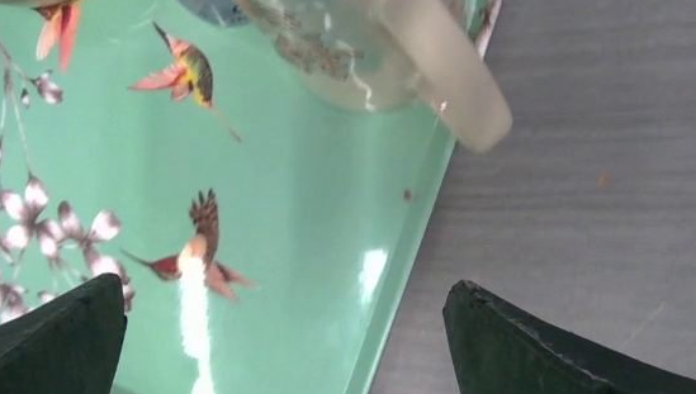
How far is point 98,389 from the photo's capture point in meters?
0.121

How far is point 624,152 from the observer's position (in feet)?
0.869

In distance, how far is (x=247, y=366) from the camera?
295mm

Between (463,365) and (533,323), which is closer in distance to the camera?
(533,323)

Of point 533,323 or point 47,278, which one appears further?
point 47,278

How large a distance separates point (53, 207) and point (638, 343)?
32.2 cm

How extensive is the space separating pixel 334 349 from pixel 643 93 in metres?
0.190

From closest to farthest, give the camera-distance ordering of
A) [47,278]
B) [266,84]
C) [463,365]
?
1. [463,365]
2. [266,84]
3. [47,278]

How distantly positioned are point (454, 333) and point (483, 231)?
0.140 metres

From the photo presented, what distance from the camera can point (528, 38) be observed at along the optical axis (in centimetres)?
27.2

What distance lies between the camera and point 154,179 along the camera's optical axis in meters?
0.303

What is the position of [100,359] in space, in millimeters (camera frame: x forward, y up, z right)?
(124, -39, -59)

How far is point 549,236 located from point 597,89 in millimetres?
71

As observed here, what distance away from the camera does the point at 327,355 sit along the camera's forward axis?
28.7 cm

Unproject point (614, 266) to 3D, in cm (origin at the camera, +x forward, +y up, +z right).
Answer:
(26.5, -3.3, 12.3)

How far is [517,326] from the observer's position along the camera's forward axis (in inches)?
4.20

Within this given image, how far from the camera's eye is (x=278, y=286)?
291 mm

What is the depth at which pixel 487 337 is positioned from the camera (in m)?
0.119

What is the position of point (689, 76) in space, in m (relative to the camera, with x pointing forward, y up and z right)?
(0.260, 0.053, 0.150)

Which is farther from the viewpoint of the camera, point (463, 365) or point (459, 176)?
point (459, 176)

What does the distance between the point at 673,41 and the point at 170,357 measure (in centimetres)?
29.7

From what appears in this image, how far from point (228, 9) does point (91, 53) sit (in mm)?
95

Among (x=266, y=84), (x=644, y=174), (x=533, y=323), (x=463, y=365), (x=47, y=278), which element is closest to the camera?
(x=533, y=323)
